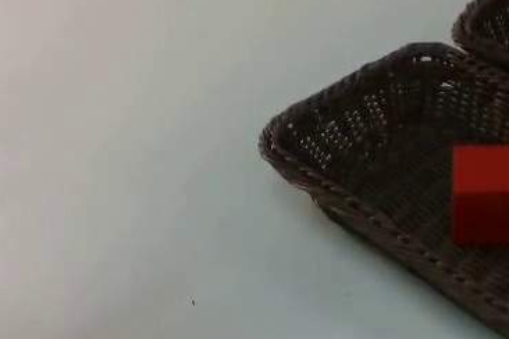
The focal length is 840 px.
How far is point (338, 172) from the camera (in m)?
0.653
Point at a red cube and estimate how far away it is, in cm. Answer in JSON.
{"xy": [490, 193], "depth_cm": 55.8}
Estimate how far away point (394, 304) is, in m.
0.576
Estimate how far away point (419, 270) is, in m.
0.528
